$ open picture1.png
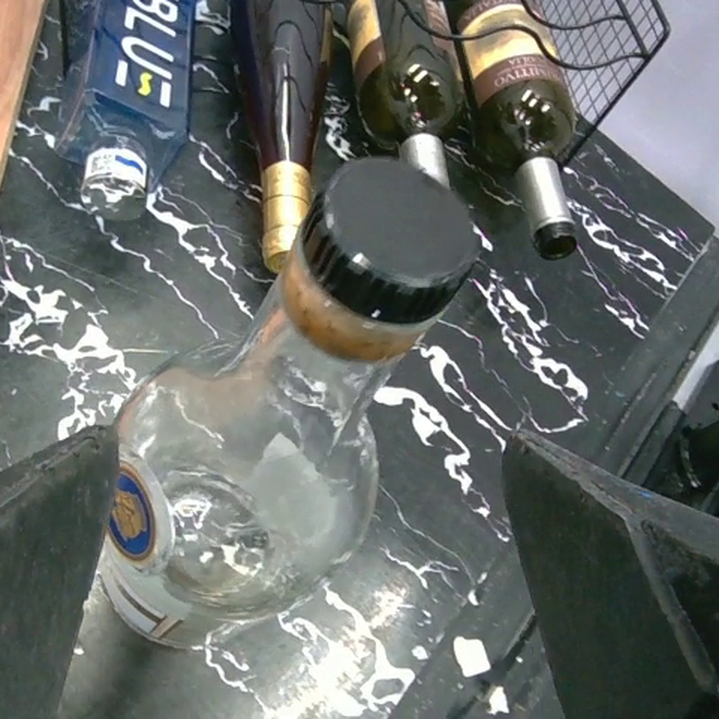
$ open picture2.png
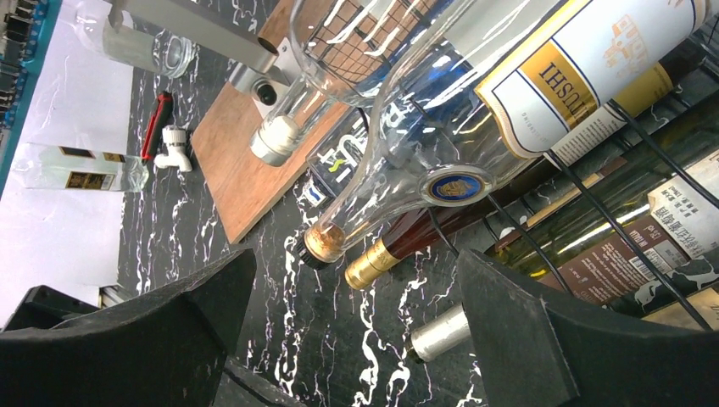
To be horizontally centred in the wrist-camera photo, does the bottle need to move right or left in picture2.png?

right

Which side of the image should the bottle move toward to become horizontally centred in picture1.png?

right

